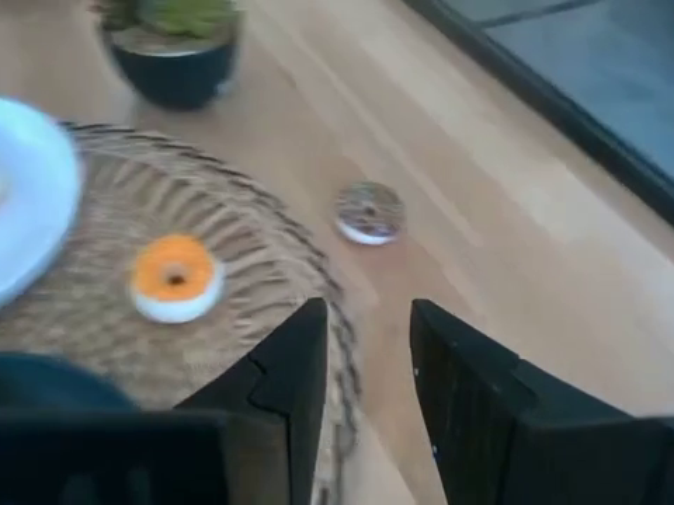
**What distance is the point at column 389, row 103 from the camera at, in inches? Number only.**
15.9

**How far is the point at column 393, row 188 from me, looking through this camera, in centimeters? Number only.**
34.2

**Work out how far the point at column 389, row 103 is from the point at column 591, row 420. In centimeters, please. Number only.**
38.0

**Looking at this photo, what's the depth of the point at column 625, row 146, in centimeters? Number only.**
38.0

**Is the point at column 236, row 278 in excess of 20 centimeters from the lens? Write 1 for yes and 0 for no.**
1

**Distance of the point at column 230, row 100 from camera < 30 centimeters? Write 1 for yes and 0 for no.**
0

